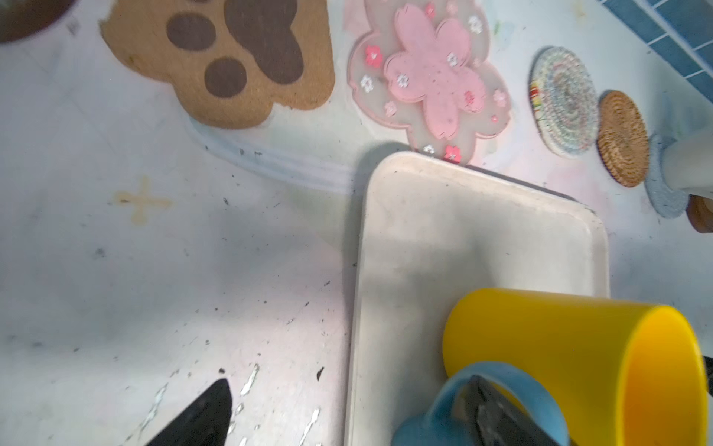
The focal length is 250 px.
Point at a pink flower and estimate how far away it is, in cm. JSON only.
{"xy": [434, 58], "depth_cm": 20.6}
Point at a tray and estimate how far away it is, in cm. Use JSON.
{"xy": [461, 231], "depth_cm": 20.4}
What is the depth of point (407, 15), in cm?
19.7
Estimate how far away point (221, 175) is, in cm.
14.3
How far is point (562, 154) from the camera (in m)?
0.263
